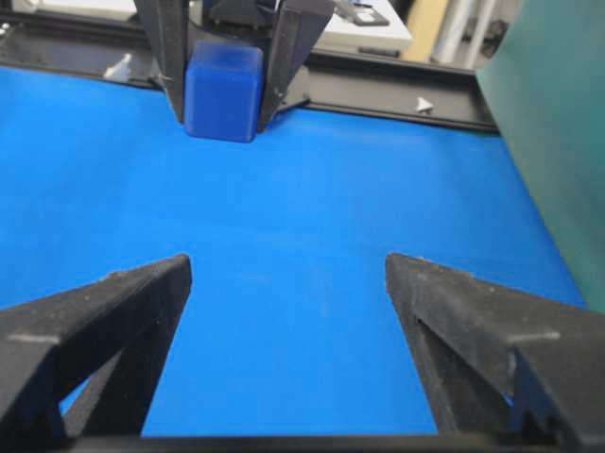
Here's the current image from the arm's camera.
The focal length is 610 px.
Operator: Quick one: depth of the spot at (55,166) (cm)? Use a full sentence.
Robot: In this image, the depth of the spot at (55,166) is roughly 59.5 cm.
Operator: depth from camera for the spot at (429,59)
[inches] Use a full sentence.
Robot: The depth of the spot at (429,59) is 95.0 in.
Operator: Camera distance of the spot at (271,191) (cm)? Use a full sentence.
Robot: The depth of the spot at (271,191) is 63.3 cm.
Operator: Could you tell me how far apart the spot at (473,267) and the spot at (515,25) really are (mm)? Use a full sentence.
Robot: Going straight from the spot at (473,267) to the spot at (515,25) covers 423 mm.
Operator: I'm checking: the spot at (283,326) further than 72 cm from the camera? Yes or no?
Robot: No.
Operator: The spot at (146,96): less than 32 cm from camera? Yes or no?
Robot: No.
